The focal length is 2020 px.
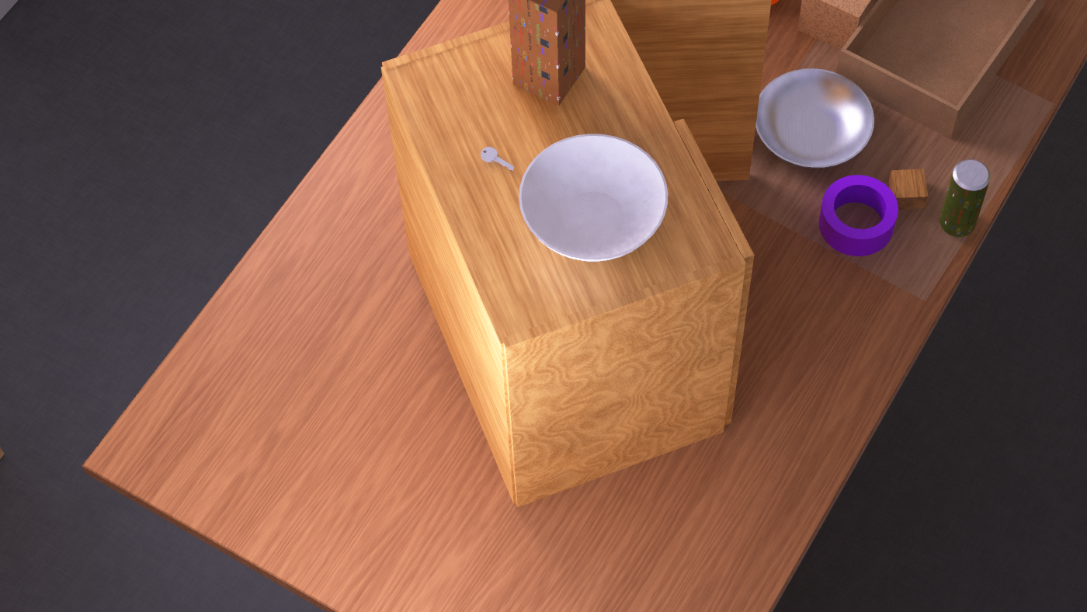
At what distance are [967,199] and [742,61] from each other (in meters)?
0.393

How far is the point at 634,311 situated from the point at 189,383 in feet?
2.530

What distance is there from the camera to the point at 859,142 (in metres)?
3.019

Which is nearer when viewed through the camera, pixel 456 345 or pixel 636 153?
pixel 636 153

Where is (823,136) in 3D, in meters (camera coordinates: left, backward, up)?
(-0.422, -3.048, 0.256)

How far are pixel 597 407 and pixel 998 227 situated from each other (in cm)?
158.2

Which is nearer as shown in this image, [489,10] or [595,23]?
[595,23]

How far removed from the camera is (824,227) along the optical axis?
2941mm

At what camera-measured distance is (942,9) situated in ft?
10.374

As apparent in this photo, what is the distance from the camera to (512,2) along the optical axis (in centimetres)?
239.6

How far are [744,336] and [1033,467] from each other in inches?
40.02

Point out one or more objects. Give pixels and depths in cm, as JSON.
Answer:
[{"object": "bowl", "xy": [593, 197], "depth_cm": 245.7}]

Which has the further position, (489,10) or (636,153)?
(489,10)

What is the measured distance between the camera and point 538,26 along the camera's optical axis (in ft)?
7.896

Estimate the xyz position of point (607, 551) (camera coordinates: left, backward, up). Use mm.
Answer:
(-87, -2729, -332)

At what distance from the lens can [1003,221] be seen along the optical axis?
3925mm

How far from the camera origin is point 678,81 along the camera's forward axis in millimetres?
2788

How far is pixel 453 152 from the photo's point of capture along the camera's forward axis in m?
2.498
